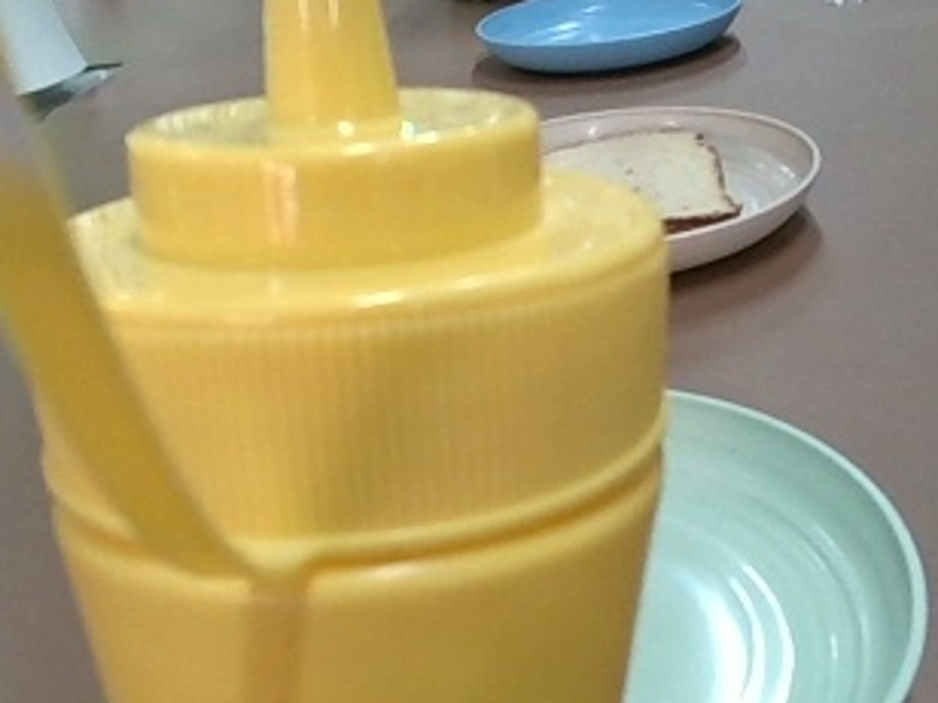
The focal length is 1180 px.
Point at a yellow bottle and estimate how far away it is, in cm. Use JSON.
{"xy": [394, 333], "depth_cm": 7.2}
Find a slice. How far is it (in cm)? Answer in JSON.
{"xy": [671, 165], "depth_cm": 58.2}
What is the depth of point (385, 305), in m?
0.072
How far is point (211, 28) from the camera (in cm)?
118.4
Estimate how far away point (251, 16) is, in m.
1.208
